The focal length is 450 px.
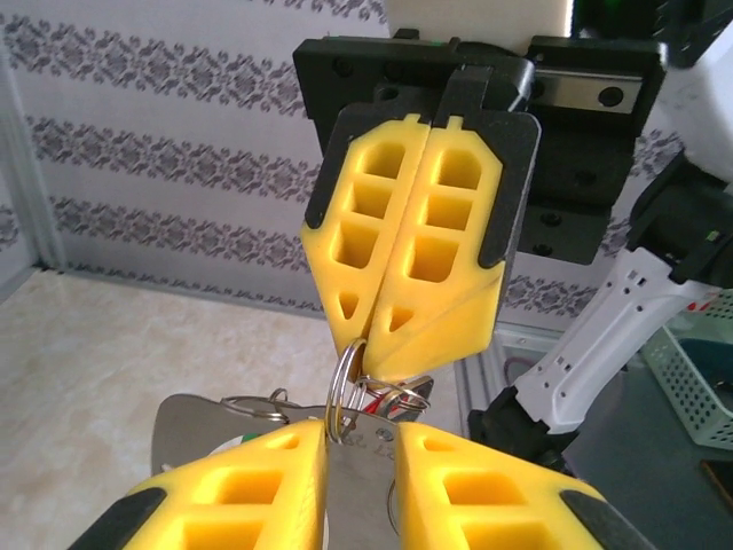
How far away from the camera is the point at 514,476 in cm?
7.0

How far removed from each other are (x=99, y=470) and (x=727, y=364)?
3.111 feet

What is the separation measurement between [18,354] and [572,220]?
719 mm

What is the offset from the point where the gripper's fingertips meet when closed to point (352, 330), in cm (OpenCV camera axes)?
(-0.2, -2.2, 1.0)

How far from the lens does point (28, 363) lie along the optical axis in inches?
23.62

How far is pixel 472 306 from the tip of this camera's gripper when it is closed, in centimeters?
3.8

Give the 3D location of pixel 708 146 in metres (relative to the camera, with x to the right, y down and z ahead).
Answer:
(0.235, -0.089, 0.299)

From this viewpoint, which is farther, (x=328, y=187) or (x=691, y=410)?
(x=691, y=410)

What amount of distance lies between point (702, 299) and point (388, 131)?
14.95 inches

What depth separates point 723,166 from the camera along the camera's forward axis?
1.038ft

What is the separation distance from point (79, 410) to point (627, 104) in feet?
2.10

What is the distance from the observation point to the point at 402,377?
111mm

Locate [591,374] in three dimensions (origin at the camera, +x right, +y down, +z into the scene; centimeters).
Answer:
(22.3, 9.1, 43.0)

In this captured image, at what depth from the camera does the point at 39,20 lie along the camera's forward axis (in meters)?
0.59

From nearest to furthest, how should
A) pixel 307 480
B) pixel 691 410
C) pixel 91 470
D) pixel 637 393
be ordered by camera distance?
pixel 307 480
pixel 91 470
pixel 691 410
pixel 637 393

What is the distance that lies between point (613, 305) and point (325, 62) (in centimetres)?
38.0

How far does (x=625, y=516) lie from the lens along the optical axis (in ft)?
1.79

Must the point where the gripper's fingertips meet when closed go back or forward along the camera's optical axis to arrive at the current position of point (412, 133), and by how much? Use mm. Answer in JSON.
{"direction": "forward", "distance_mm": 21}

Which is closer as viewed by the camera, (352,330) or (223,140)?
(352,330)

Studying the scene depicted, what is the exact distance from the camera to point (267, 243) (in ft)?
2.52

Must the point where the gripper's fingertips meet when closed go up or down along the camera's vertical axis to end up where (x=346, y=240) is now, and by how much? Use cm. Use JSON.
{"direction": "up", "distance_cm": 4.4}

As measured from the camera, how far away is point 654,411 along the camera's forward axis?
689 millimetres

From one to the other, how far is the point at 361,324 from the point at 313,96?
8.3 cm

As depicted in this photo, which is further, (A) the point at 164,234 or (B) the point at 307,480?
(A) the point at 164,234

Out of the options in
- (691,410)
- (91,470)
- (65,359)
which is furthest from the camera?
(691,410)

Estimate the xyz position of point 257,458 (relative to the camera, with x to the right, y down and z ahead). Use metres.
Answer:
(-0.017, 0.030, 0.074)

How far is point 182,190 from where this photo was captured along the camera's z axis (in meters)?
0.72
